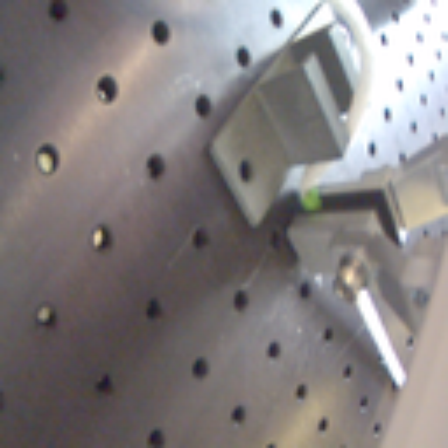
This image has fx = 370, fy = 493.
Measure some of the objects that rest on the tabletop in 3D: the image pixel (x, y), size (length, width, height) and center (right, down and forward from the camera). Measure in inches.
1. metal angle bracket: [295, 113], [2.3, 1.2, 1.1], [1.0, -1.1, 5.2] in

